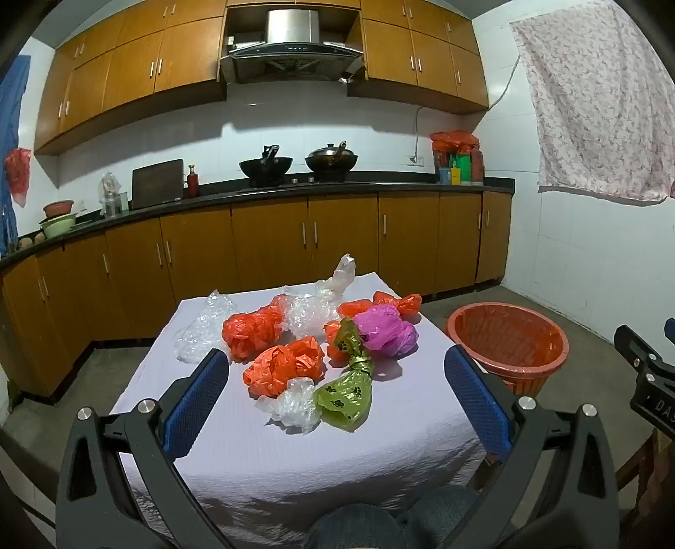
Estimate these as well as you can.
1. Looking at this photo, what's the depth of point x=164, y=390? Answer in m. Roughly is fine.
0.3 meters
2. Which is nearest the camera out of point x=292, y=432 and point x=298, y=129?
Point x=292, y=432
3. Quick check: how far is point x=164, y=390 from point x=203, y=206? Answer in m. Roughly is fine.
1.0 meters
4. hey which is further back, point x=203, y=206 or point x=530, y=254
Point x=530, y=254
5. i need the depth for point x=241, y=261
Answer in m. Roughly is fine.
1.2 meters
6. Need depth of point x=465, y=97 from the camera. Answer in m. Roughly is fine.
1.5 meters
